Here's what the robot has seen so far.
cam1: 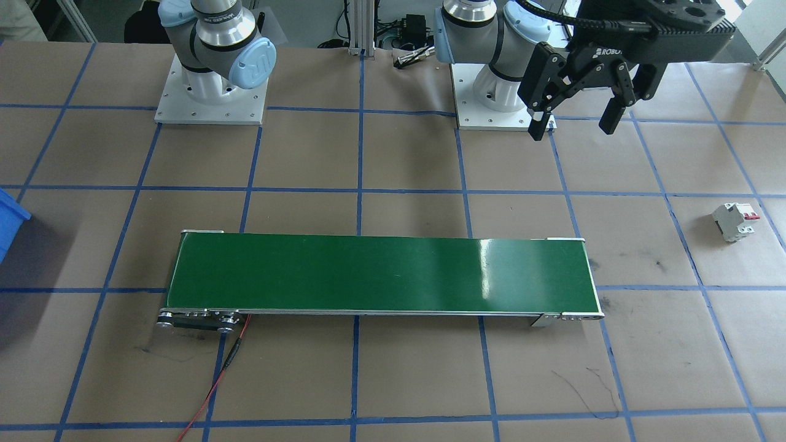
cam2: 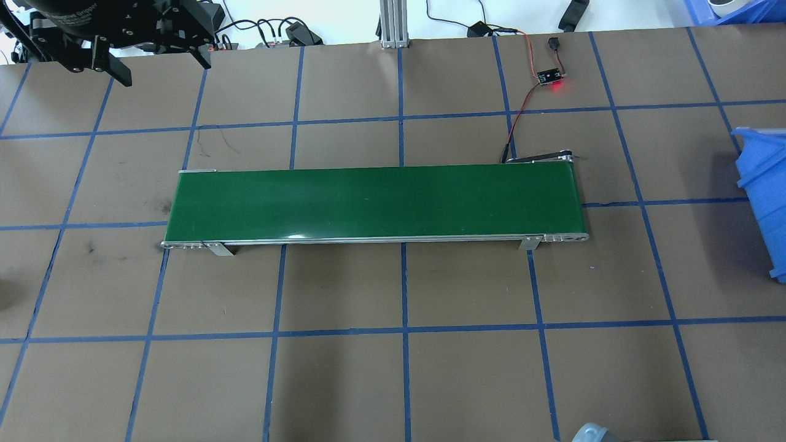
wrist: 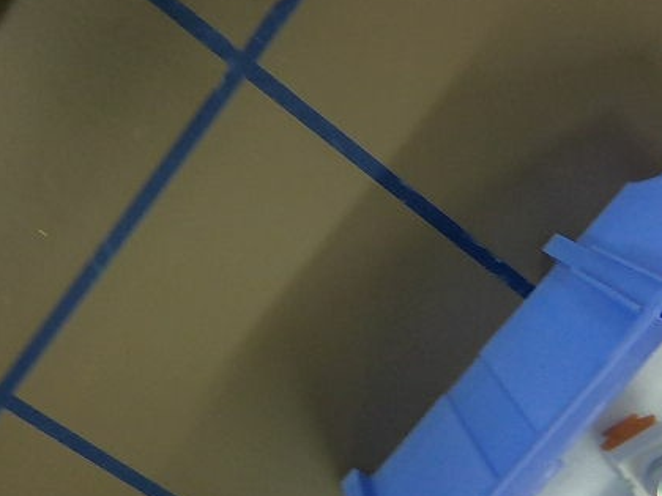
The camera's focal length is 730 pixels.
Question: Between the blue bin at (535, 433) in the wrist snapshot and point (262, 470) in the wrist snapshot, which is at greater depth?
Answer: Point (262, 470) in the wrist snapshot.

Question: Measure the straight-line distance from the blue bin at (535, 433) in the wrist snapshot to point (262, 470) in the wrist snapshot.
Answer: 20.3 cm.

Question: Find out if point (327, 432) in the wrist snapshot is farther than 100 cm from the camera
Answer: No.

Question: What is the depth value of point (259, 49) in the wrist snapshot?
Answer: 40.7 cm.

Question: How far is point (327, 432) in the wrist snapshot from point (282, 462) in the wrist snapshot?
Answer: 3.4 cm.

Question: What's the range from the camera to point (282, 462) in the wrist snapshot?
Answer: 45.9 cm.

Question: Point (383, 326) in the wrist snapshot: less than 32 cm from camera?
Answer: No.

